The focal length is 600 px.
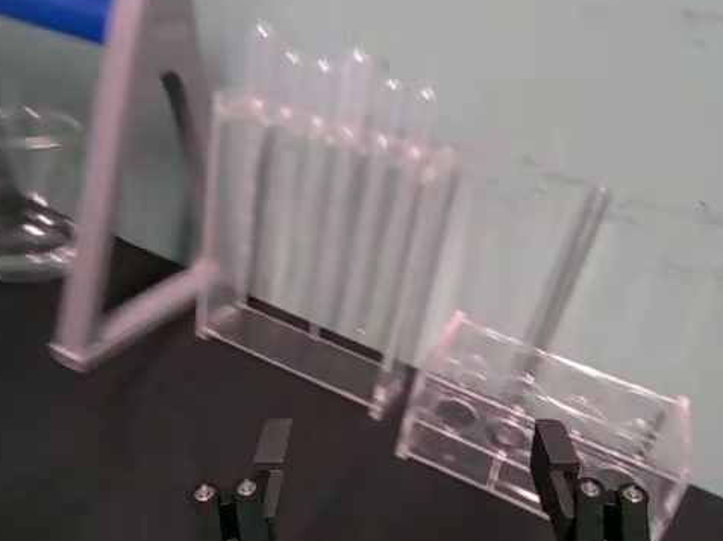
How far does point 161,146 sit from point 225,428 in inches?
10.32

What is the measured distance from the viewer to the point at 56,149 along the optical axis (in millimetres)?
451

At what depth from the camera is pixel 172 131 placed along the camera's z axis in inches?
19.85

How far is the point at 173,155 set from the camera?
51.3cm

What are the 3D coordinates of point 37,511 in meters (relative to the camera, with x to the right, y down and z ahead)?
(-0.163, 0.121, 0.309)

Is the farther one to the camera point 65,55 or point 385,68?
point 65,55

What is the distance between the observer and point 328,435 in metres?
0.39

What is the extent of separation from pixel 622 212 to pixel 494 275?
3.75 inches

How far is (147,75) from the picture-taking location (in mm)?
366

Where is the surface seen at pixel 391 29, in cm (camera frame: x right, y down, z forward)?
(2.0, -15.8, 38.5)

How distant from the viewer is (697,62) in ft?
1.02

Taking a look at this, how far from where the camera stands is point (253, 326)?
473mm

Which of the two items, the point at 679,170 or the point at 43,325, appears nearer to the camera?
the point at 679,170

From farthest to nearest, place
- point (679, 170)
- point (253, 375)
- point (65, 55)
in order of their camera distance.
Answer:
point (65, 55), point (253, 375), point (679, 170)

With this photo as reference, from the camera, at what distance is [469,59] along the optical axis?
36.9 centimetres

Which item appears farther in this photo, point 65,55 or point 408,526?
point 65,55

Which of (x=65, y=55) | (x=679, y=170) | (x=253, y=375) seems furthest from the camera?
(x=65, y=55)

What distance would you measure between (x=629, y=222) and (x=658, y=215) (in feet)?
0.06

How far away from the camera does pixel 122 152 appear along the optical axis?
371mm

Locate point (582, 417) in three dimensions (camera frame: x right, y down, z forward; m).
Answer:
(0.153, 0.102, 0.409)

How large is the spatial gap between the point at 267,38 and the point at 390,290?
19.9 cm

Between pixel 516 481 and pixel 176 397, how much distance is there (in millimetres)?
224

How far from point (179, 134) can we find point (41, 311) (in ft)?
0.56
